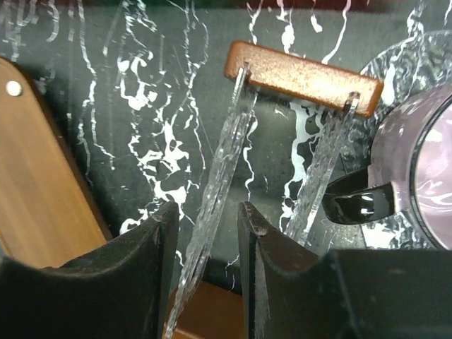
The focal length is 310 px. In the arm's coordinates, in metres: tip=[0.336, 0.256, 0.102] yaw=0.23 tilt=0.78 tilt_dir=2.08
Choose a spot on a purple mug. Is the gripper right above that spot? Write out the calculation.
Purple mug: at (443, 172)
Going straight down, the gripper lands at: (241, 181)
Error right in the picture ≈ 0.134 m
Error up in the picture ≈ 0.011 m
Picture right, in the arm's axes = (cos(yaw), sin(yaw)) = (cos(0.23), sin(0.23)) = (0.974, 0.228)
Picture up, in the arm's axes = (-sin(yaw), cos(yaw)) = (-0.228, 0.974)
Move = error right · picture right + error up · picture up = 0.134 · (0.974, 0.228) + 0.011 · (-0.228, 0.974) = (0.128, 0.041) m
Target = tip + move = (0.336, 0.256) + (0.128, 0.041) = (0.464, 0.297) m
Distance to move = √(0.128² + 0.041²) = 0.134 m
Lined up (within 0.02 m)? 0.134 ≥ 0.02, so no
